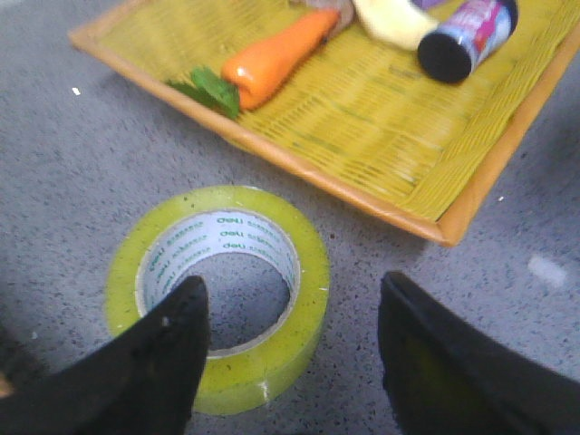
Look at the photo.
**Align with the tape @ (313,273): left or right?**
right

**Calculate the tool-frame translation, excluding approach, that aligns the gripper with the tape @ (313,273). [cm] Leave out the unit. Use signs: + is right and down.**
1, 4

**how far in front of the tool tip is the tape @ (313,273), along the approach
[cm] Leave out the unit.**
10

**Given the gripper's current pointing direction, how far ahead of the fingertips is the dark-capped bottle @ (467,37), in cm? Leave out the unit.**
26

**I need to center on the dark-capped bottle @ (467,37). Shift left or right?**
right

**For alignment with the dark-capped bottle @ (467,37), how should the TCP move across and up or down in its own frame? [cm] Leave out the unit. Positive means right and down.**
14, -7

